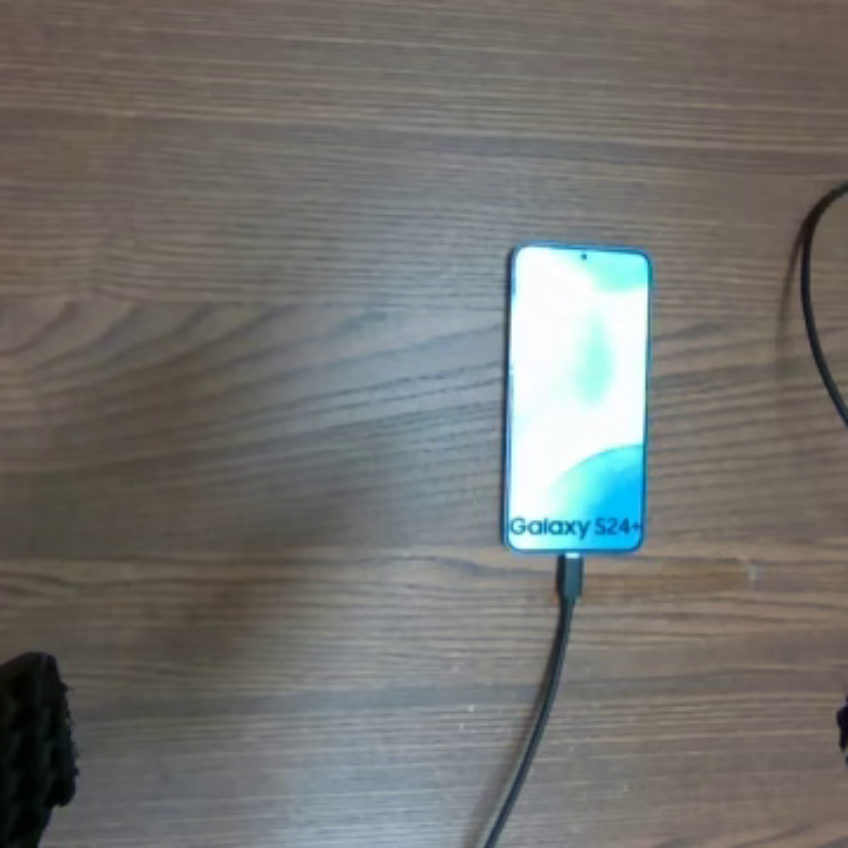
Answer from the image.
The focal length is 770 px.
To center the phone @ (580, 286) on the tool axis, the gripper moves 0.073 meters to the right and 0.037 meters down.
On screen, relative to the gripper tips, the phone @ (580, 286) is higher.
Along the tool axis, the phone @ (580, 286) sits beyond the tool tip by 0.315 meters.
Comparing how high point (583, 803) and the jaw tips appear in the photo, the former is lower.
